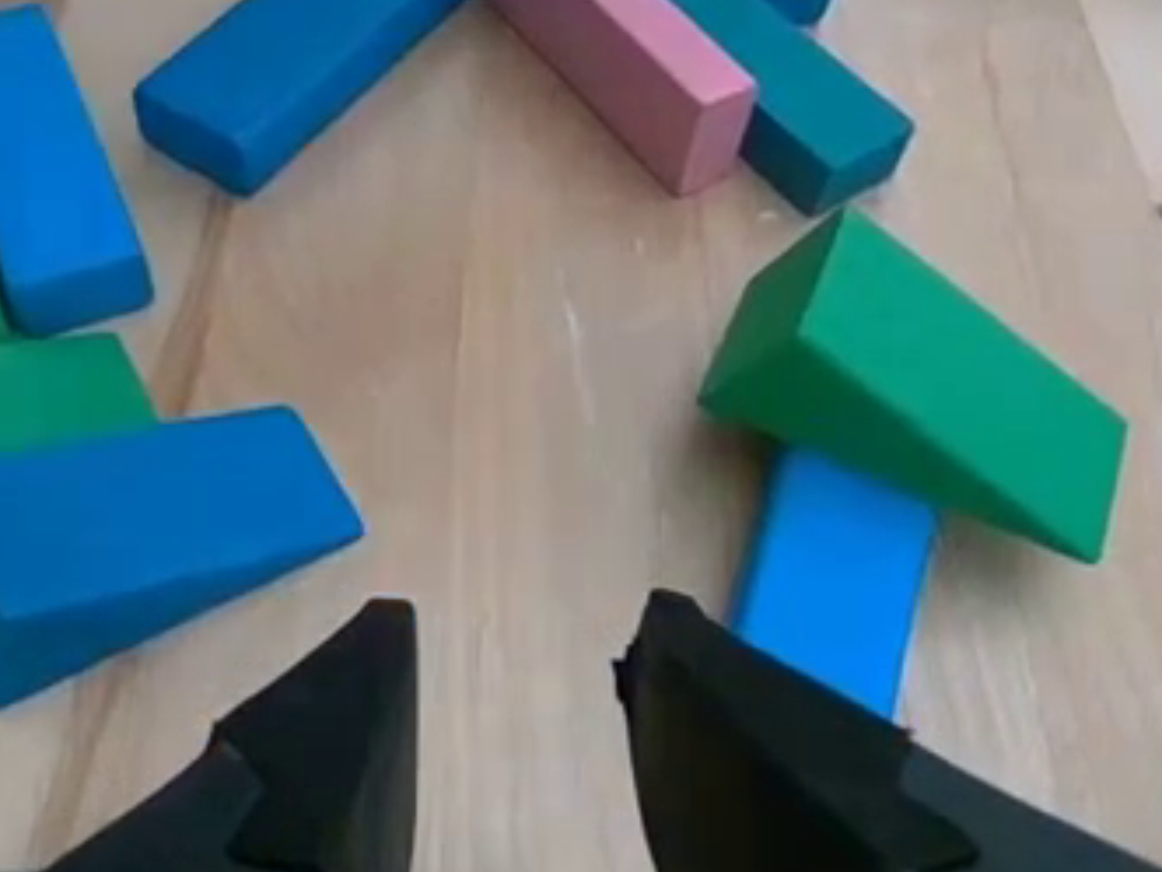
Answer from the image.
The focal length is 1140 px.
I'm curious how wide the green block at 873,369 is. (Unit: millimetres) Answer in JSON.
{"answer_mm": 31}
